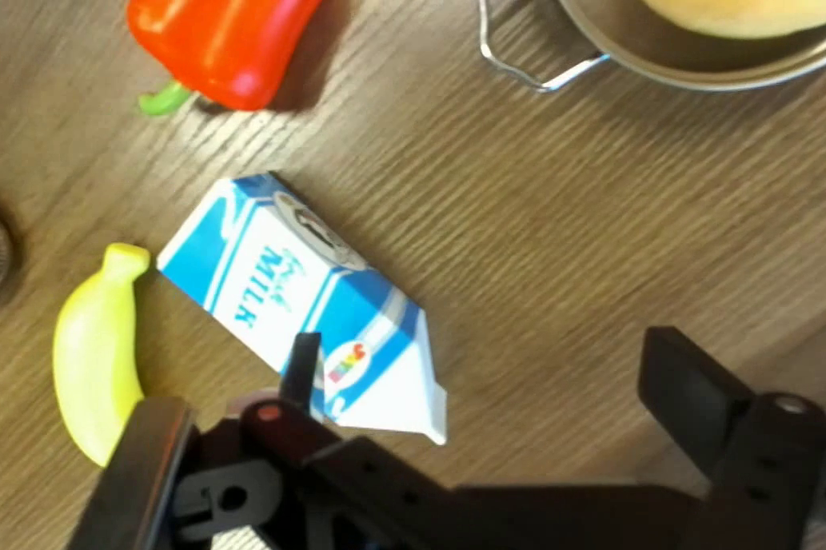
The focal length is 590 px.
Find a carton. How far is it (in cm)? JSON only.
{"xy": [316, 308], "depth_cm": 18.1}
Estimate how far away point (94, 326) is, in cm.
22.3
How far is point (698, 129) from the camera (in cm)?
19.2
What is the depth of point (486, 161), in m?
0.205
